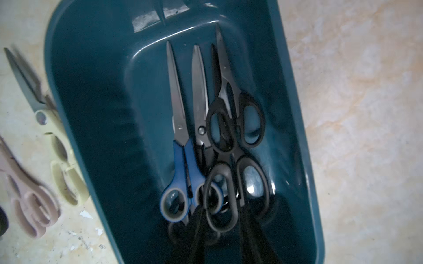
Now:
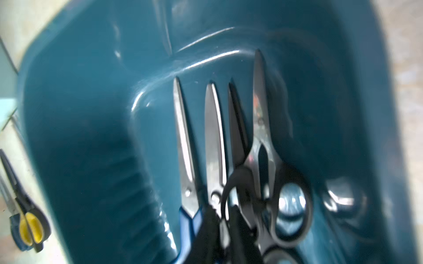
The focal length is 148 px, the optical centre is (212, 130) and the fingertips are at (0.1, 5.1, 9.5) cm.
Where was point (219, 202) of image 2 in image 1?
[204, 133]
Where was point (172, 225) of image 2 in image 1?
[163, 168]
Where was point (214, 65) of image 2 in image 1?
[199, 31]
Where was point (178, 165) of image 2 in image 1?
[172, 109]
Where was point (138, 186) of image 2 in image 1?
[133, 133]
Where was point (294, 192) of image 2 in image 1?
[251, 114]
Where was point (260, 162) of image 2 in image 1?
[227, 93]
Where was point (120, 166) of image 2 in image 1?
[119, 112]
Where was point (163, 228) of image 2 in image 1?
[154, 172]
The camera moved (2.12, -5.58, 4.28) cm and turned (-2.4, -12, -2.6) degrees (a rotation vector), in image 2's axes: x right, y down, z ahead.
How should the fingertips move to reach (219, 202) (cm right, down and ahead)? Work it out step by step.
Same point in image 1: (204, 133)
Lens distortion: small
Corrected for the turn = (204, 133) rotated by (2.4, 12, 2.6) degrees = (235, 127)
Shift in y = 127 - 202 = -75 px
Pixels from centre = 127 - 130 = -3 px
Depth = (focal length * move down - pixels from centre * move ahead) / shift = (148 * (-5.58) - (-3) * 4.28) / (-75) = (-825.84 - (-12.84)) / (-75) = -813 / (-75) = 10.8 cm
Right of the camera: about 0.5 cm
Down from the camera: about 4.9 cm
From the fingertips = (right, down, depth) - fingertips = (0.5, 4.9, 10.8) - (0.1, 5.1, 9.5) = (0.4, -0.2, 1.3) cm
Would the fingertips close on that exact spot? maybe
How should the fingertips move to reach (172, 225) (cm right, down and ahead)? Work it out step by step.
Same point in image 1: (163, 168)
Lens distortion: small
Corrected for the turn = (163, 168) rotated by (2.4, 12, 2.6) degrees = (194, 158)
Shift in y = 158 - 225 = -67 px
Pixels from centre = 158 - 130 = 28 px
Depth = (focal length * move down - pixels from centre * move ahead) / shift = (148 * (-5.58) - 28 * 4.28) / (-67) = (-825.84 - 119.84) / (-67) = -945.68 / (-67) = 14.1 cm
Right of the camera: about -3.8 cm
Down from the camera: about 8.5 cm
From the fingertips = (right, down, depth) - fingertips = (-3.8, 8.5, 14.1) - (0.1, 5.1, 9.5) = (-3.9, 3.4, 4.6) cm
Would the fingertips close on that exact spot? no
